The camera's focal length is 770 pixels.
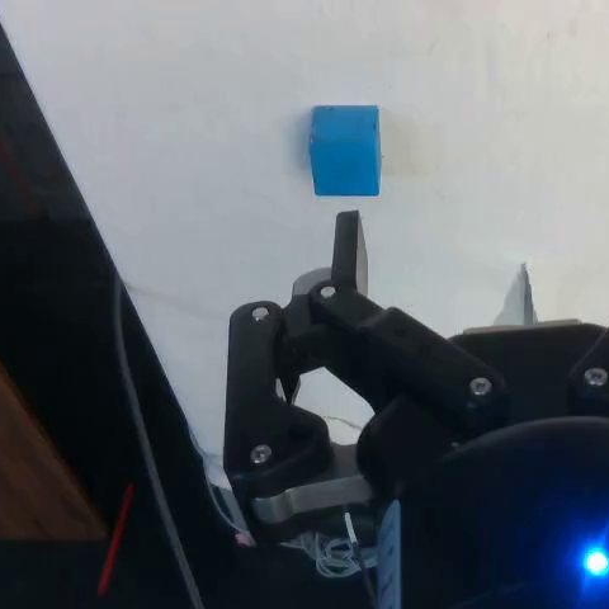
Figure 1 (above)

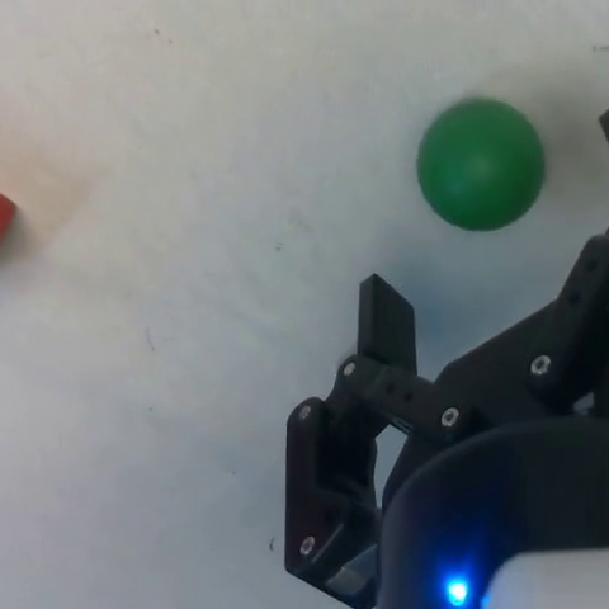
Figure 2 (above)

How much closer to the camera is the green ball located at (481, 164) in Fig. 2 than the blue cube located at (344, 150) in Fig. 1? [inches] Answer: 12 inches.
